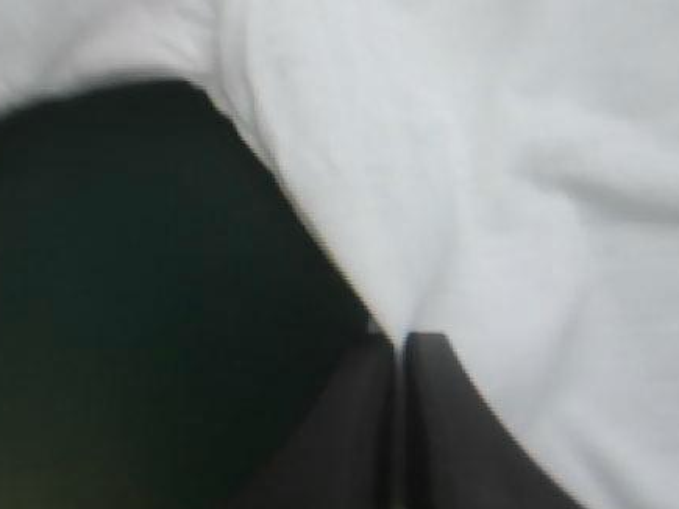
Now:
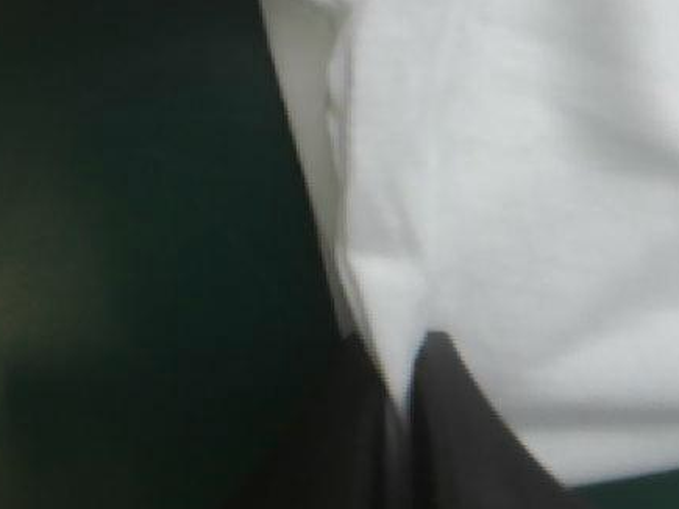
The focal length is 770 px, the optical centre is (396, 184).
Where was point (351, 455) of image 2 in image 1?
on the gripper
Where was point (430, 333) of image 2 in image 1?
moved
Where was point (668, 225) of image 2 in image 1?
out of view
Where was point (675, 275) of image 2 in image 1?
out of view
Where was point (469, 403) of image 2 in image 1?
on the gripper
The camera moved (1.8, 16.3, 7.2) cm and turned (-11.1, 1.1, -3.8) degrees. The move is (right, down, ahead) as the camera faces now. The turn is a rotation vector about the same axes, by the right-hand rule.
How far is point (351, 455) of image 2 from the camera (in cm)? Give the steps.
In image 1: it moves with the camera, so can't triangulate
Depth ~ 8.2 cm
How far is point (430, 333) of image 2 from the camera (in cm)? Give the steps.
In image 1: it moved, so can't triangulate
Depth ~ 11.6 cm
